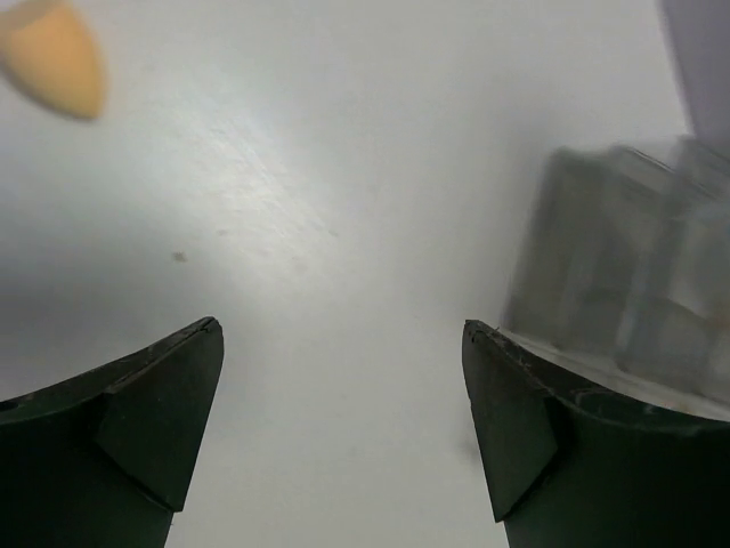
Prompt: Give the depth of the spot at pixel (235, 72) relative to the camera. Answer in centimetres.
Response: The range from the camera to the spot at pixel (235, 72) is 27.3 cm.

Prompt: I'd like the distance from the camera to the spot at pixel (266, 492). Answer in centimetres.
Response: The spot at pixel (266, 492) lies at roughly 32.2 cm from the camera.

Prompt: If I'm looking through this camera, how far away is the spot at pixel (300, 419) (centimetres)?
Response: In camera coordinates, the spot at pixel (300, 419) has a depth of 32.7 cm.

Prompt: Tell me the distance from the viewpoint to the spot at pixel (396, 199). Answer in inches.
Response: The spot at pixel (396, 199) lies at roughly 13.4 in from the camera.

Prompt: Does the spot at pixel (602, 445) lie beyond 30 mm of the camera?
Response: yes

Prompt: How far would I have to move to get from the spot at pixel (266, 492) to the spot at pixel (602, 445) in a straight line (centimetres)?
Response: Between the spot at pixel (266, 492) and the spot at pixel (602, 445), the distance is 30.8 cm.

